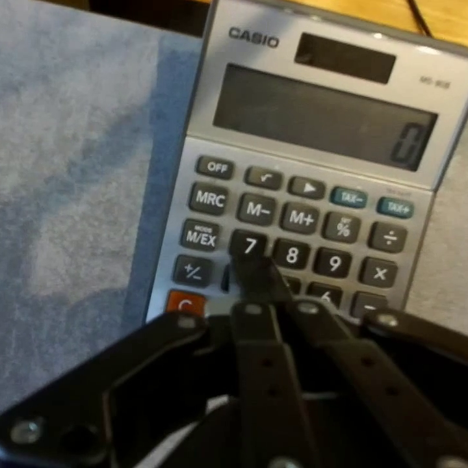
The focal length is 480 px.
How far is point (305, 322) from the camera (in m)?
0.121
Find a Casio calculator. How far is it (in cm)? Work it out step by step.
Location: (318, 158)
Endpoints: (181, 154), (431, 207)
Size in the image = √((431 - 181)² + (207 - 154)²) = 256 px
Real size ≈ 10.1 cm
Distance = focal length × real size / size in the image = 480 × 10.1 / 256 = 18.9 cm
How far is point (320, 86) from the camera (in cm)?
17.7
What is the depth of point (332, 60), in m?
0.173
